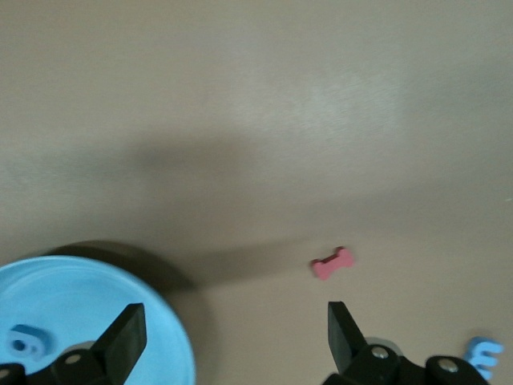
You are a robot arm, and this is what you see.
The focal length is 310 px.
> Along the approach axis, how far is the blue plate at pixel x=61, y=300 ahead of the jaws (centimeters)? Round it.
9 centimeters
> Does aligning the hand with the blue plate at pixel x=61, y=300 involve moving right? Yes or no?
no
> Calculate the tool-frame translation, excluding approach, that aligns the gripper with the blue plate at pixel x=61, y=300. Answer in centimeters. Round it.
left 15 centimeters and down 4 centimeters
